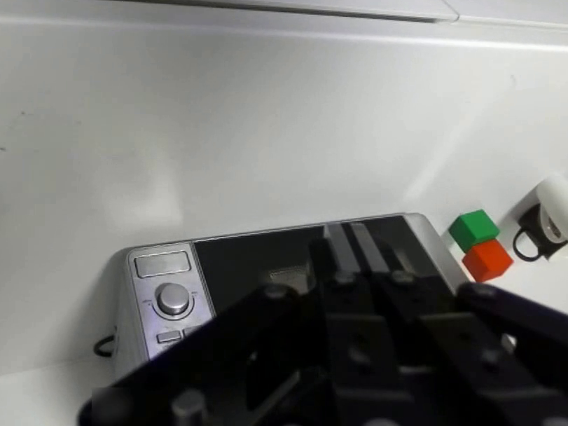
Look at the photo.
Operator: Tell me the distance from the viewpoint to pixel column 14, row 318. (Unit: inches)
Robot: It's 22.3 inches away.
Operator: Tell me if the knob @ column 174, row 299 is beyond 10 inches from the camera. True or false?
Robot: true
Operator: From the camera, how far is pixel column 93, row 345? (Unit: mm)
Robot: 700 millimetres from the camera.
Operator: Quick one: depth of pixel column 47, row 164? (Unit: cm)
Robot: The depth is 40.5 centimetres.
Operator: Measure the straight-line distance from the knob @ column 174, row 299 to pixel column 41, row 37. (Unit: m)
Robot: I get 0.281 metres.
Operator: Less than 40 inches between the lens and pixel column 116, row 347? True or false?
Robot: true
